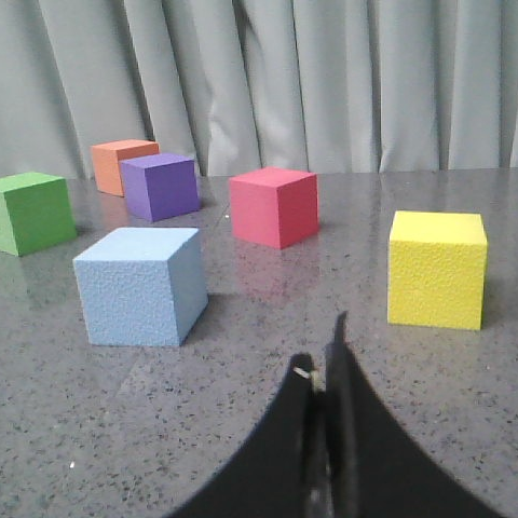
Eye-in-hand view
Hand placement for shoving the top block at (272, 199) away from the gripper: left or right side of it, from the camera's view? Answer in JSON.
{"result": "right"}
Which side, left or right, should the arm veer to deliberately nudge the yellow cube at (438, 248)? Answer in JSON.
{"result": "right"}
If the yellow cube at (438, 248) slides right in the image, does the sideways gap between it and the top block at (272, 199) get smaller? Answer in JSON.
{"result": "no"}
